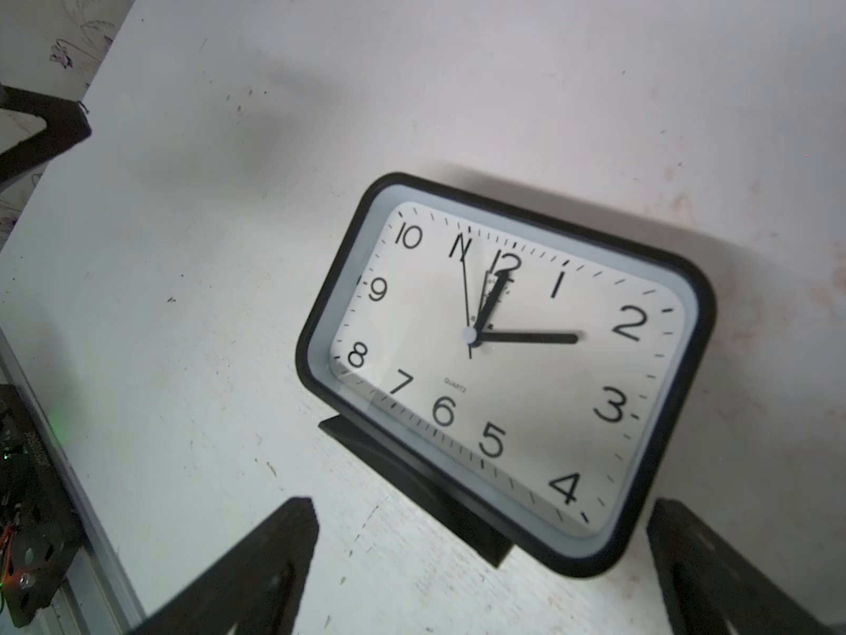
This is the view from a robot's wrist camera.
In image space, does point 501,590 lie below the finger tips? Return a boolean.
true
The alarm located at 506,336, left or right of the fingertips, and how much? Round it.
1 centimeter to the right
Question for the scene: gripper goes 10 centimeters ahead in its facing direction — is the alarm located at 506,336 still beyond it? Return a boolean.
false
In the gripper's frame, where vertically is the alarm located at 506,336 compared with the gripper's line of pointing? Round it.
2 centimeters up
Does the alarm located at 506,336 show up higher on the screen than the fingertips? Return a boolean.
true
